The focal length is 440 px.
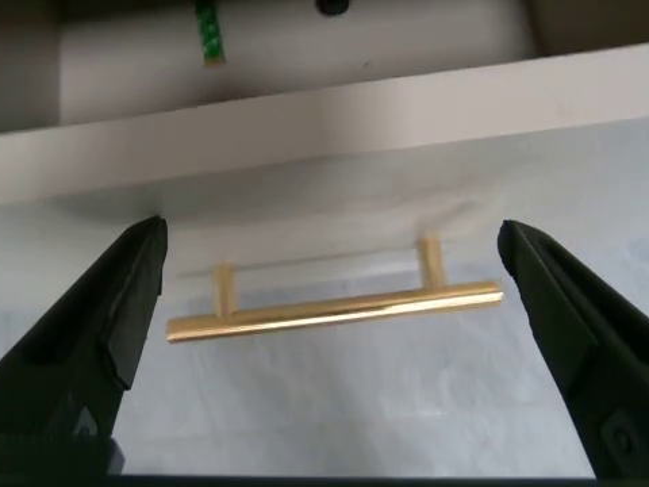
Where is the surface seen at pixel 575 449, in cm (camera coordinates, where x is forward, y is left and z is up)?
(60.5, -33.4, -27.6)

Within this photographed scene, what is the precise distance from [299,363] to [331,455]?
130 millimetres

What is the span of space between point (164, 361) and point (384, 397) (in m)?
0.319

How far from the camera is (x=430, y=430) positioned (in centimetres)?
61.0

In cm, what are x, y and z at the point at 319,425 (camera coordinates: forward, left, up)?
(61.0, 0.8, -25.1)

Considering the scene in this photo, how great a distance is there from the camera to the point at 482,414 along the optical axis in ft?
2.011

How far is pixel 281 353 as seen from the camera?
2.064ft

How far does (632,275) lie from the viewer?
2.109ft

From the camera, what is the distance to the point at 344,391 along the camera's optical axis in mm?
618

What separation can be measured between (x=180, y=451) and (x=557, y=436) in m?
0.515

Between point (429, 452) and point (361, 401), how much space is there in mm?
112

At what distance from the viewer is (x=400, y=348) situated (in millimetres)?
628

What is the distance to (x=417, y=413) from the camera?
61.3cm

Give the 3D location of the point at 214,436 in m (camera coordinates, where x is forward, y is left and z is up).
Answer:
(0.606, 0.154, -0.268)

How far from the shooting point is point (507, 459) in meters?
0.605

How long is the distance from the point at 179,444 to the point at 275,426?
0.136m

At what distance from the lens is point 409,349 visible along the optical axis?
627mm

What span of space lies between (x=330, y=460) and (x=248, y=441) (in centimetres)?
11.6
